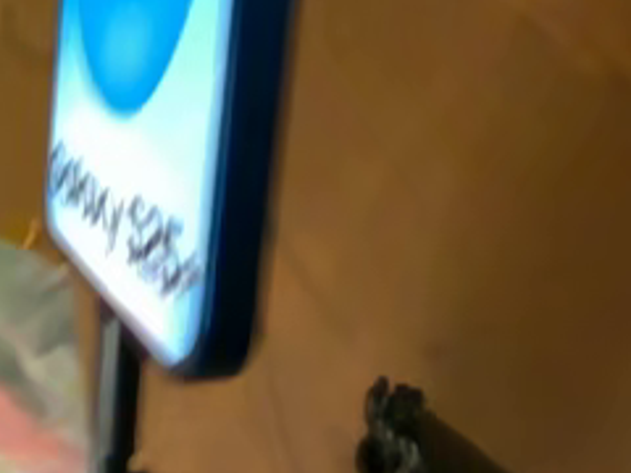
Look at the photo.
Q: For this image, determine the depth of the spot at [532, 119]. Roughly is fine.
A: 44 cm
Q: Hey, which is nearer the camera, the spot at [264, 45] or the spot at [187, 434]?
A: the spot at [264, 45]
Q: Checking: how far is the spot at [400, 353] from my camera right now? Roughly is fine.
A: 45 cm
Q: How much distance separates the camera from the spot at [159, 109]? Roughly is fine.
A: 10 cm
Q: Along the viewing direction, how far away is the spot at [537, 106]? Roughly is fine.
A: 43 cm
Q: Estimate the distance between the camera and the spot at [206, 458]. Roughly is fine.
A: 55 cm
